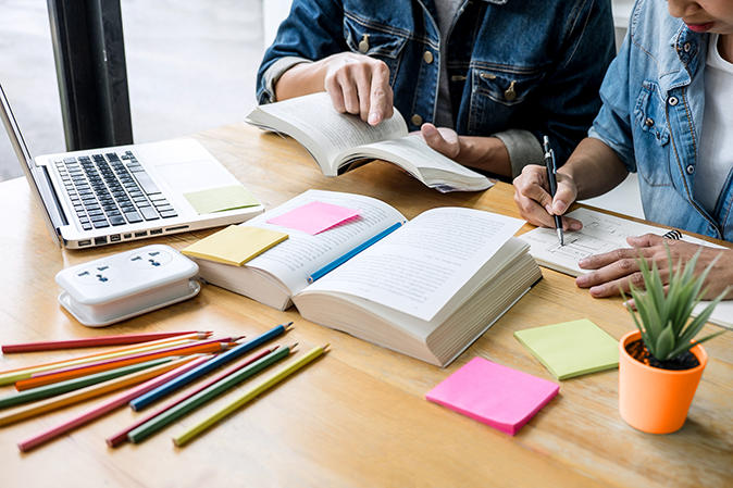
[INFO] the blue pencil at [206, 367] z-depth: 68.5 cm
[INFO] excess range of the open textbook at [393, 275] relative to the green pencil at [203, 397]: 10.7 cm
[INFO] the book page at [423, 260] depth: 78.8 cm
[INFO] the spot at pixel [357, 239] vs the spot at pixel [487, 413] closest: the spot at pixel [487, 413]
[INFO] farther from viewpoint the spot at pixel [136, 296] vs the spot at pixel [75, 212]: the spot at pixel [75, 212]
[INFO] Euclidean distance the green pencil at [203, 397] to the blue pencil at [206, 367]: 3.5 cm
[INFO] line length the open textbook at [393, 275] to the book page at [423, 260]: 4.2 cm
